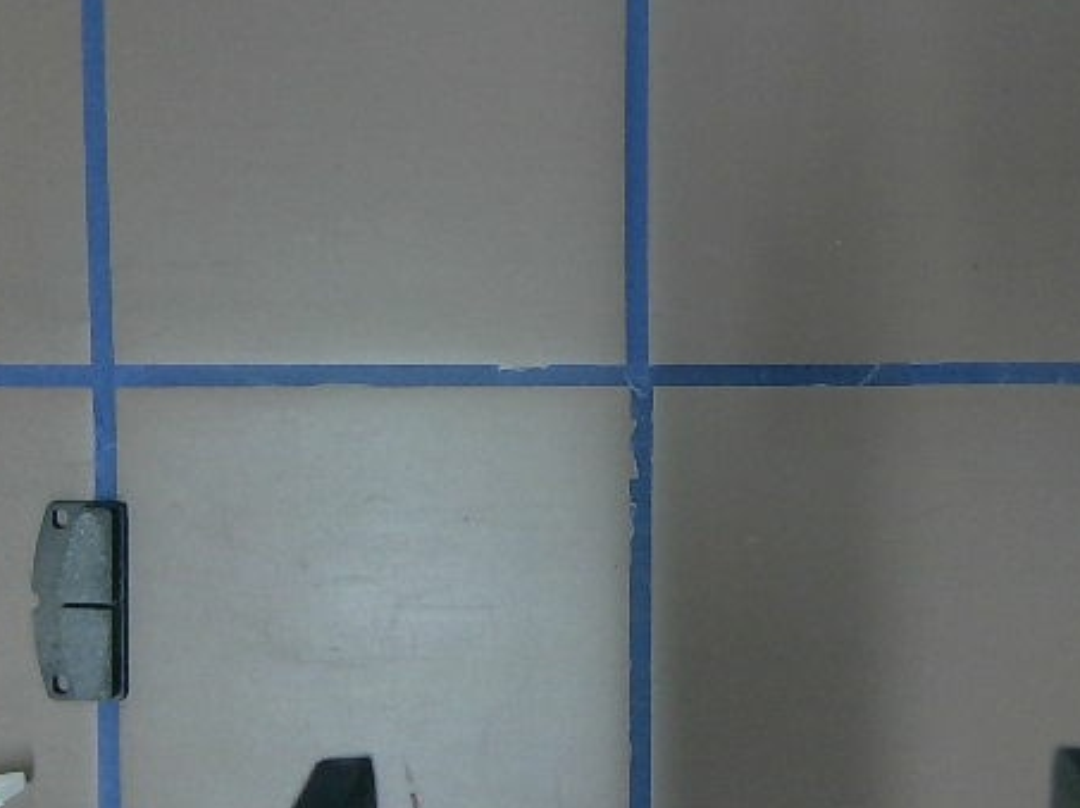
Looking at the picture, what's the actual width of the black block? Round it.
roughly 0.04 meters

What depth would a depth sensor at the camera report for the black block? Round it.
roughly 0.49 meters

Length of the black block? Round it.
roughly 0.09 meters

